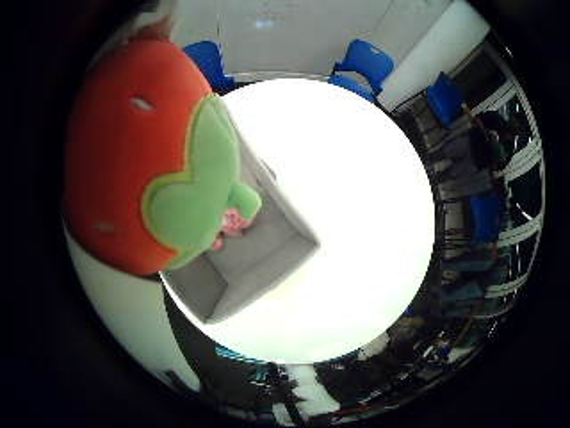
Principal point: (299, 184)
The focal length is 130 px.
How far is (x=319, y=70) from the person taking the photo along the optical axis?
1381 millimetres

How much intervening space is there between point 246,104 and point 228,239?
0.41 metres

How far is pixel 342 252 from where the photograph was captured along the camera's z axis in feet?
1.07

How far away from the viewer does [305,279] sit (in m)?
0.29

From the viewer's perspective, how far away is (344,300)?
287 mm

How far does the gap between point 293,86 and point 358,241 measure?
1.938 feet

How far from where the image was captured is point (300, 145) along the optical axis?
38.7 cm

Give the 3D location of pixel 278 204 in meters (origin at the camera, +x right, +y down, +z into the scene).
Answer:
(-0.047, 0.047, 0.267)

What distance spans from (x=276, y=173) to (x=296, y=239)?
17.5cm

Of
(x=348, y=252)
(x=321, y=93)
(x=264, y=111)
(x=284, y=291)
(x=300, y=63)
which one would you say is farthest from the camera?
(x=300, y=63)

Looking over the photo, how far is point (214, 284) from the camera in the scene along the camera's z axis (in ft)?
0.66

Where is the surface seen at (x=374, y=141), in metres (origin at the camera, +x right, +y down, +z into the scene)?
(0.281, -0.151, 0.462)

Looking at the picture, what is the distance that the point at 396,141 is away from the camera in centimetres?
49.5

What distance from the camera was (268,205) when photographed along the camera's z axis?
0.31 metres

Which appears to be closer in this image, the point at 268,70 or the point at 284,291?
the point at 284,291

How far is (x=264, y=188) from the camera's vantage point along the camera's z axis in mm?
299

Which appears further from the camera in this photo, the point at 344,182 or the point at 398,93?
the point at 398,93

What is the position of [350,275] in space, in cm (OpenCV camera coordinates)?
(13.5, 26.5, 31.1)

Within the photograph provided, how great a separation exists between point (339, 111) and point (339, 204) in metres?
0.35

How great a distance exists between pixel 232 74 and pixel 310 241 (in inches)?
79.01

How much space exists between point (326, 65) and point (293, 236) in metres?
1.88

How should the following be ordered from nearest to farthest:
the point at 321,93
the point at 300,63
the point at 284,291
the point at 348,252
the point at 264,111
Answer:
the point at 284,291 → the point at 348,252 → the point at 264,111 → the point at 321,93 → the point at 300,63

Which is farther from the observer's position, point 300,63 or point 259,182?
point 300,63
